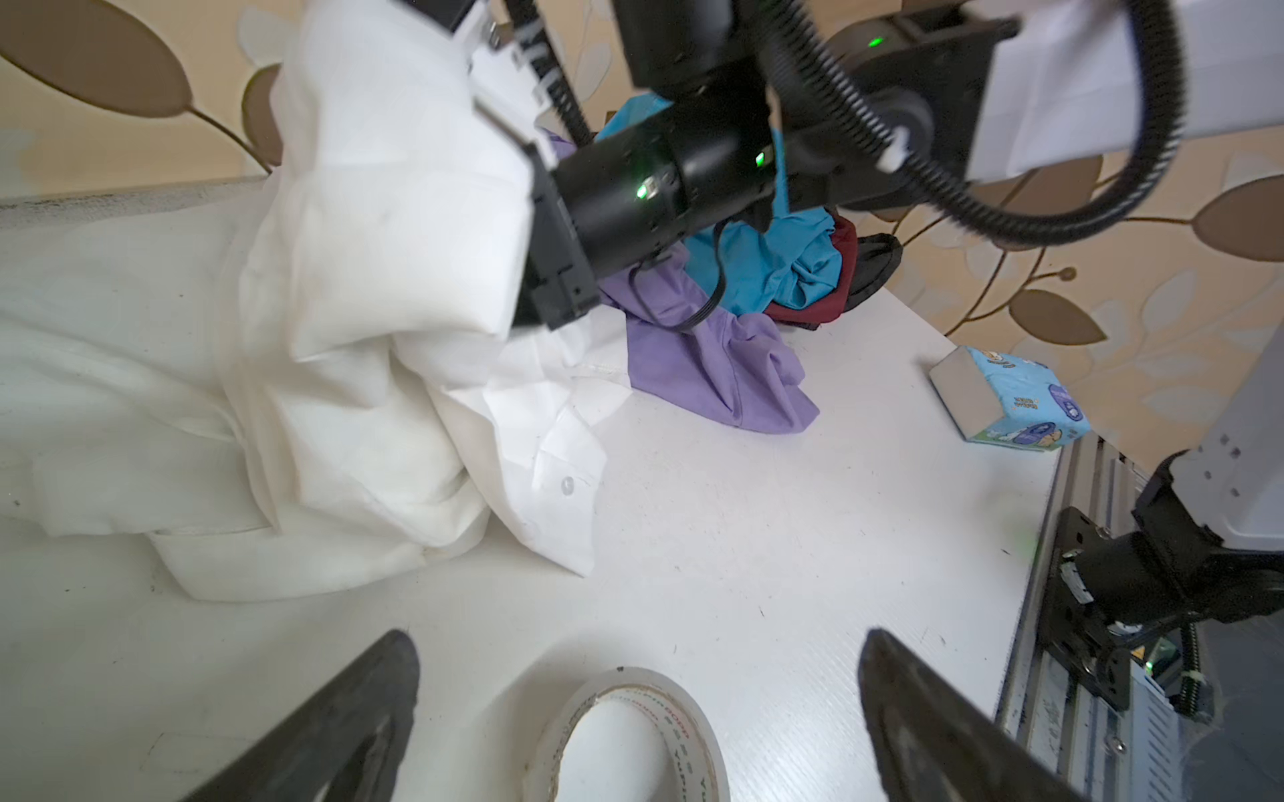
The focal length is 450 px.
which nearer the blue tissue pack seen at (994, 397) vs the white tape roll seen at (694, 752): the white tape roll
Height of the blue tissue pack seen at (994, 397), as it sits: 62 mm
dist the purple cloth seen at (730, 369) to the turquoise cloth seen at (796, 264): 156 mm
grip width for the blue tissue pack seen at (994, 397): 103 mm
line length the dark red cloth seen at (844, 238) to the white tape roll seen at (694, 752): 518 mm
